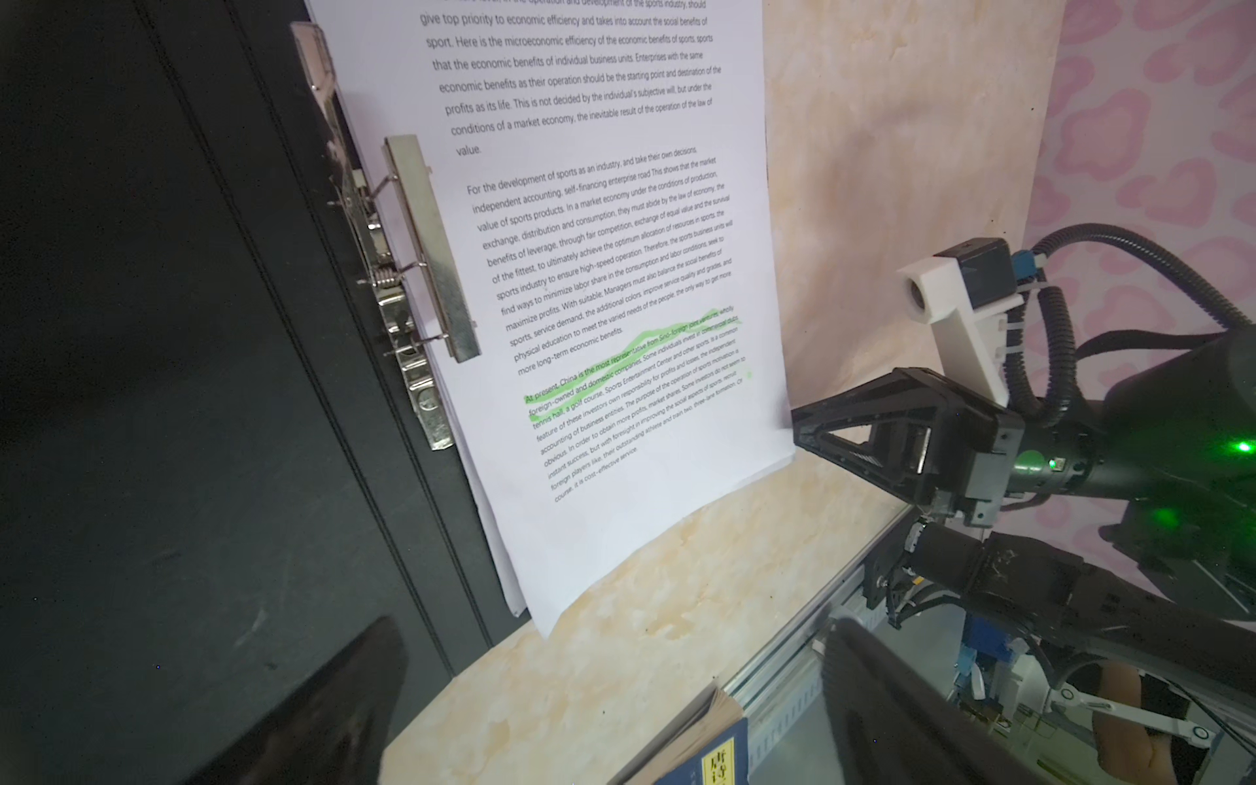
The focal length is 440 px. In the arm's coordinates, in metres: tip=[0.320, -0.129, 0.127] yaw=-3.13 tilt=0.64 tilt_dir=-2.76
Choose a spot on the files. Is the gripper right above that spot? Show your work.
Files: pixel (611, 272)
Where the gripper would land: (449, 460)
Gap right in the picture ≈ 0.082 m
Gap up in the picture ≈ 0.072 m
Picture right, in the arm's axes = (cos(yaw), sin(yaw)) = (cos(-3.13), sin(-3.13)) = (-1.000, -0.012)
Picture up, in the arm's axes = (-sin(yaw), cos(yaw)) = (0.012, -1.000)
Move = gap right × picture right + gap up × picture up = 0.082 × (-1.000, -0.012) + 0.072 × (0.012, -1.000) = (-0.081, -0.073) m
New position = tip + move = (0.320, -0.129) + (-0.081, -0.073) = (0.239, -0.202) m
Distance to move = √((-0.081)² + (-0.073)²) = 0.109 m
Lined up (within 0.02 m)? 0.109 ≥ 0.02, so no
